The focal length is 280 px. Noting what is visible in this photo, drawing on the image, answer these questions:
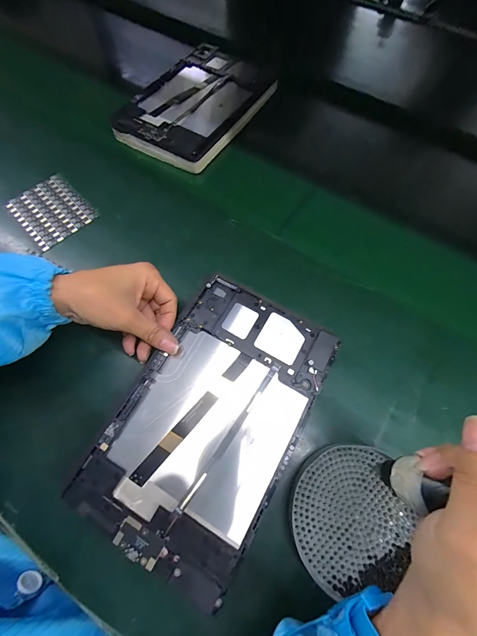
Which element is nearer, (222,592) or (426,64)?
(222,592)

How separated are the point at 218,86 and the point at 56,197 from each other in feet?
0.976

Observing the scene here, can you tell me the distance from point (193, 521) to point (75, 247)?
331 mm

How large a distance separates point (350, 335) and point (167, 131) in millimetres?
358

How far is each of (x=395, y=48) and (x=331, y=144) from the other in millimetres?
243

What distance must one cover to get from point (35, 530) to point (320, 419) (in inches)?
10.60

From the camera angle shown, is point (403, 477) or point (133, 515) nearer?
point (403, 477)

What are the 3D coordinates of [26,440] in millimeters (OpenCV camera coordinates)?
(-205, 119, 267)

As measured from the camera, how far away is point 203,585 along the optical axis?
205 millimetres

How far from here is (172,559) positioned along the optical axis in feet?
0.694

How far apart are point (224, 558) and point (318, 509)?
0.088 m

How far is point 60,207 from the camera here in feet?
1.165

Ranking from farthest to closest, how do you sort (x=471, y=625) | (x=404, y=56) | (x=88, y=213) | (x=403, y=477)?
(x=404, y=56)
(x=88, y=213)
(x=403, y=477)
(x=471, y=625)

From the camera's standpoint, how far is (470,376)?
0.898 feet

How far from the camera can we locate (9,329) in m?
0.220

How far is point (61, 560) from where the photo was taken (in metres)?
0.231

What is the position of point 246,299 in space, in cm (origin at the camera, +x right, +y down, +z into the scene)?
(0.8, -1.9, 28.9)

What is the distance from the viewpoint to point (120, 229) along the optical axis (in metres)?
0.358

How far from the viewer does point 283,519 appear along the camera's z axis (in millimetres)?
245

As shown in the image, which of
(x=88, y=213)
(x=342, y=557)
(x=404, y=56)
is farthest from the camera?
(x=404, y=56)

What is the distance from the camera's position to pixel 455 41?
641 millimetres

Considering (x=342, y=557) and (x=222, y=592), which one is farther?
(x=342, y=557)

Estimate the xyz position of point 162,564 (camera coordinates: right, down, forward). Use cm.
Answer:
(-5.8, 18.8, 21.1)
